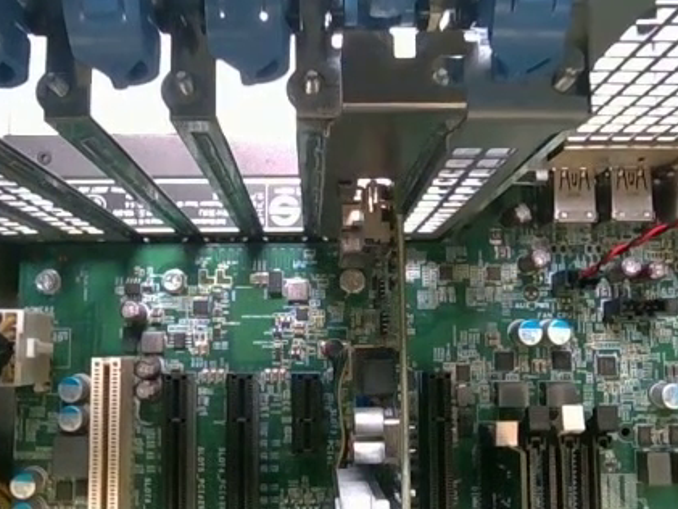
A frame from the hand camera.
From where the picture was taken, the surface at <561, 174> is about 20.1 centimetres away.
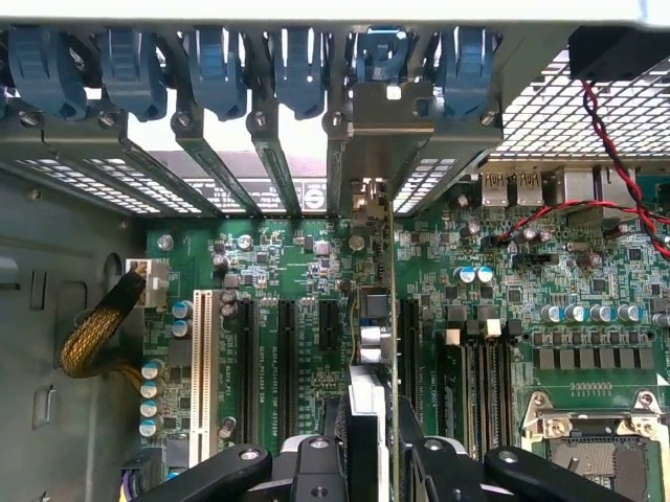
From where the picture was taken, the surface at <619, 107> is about 13.6 centimetres away.
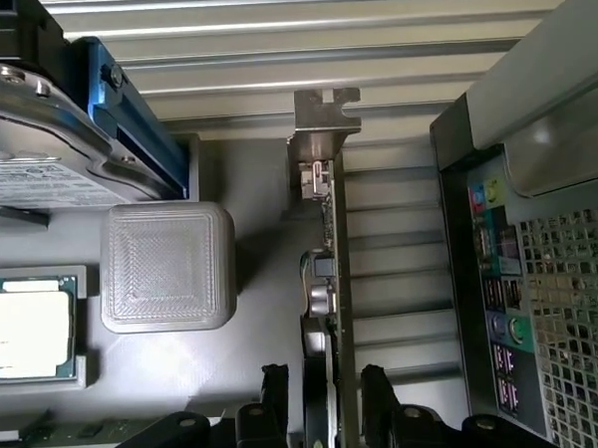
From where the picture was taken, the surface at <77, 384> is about 19.9 centimetres away.
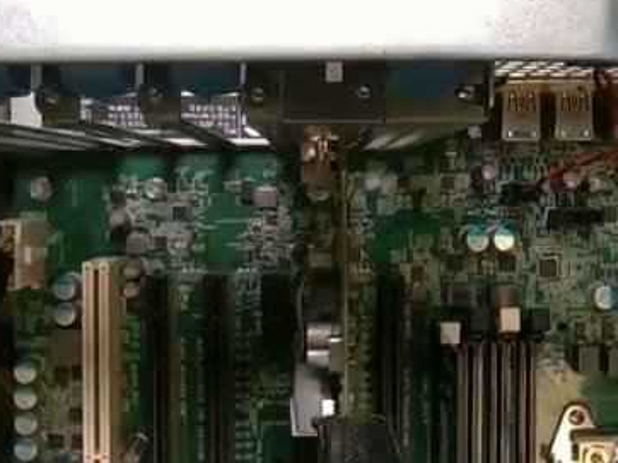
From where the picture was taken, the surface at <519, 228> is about 24.4 centimetres away.
